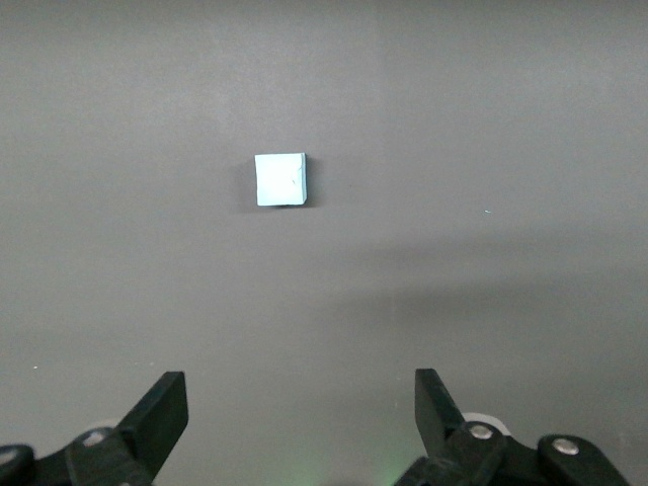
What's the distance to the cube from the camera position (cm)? Roughly 51.1 centimeters.
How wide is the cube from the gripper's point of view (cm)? Roughly 6.2 centimeters.
